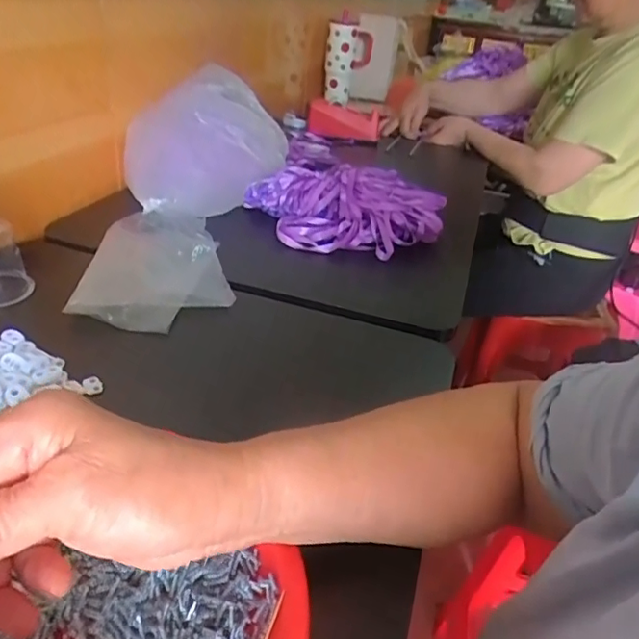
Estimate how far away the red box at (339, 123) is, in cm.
112.6
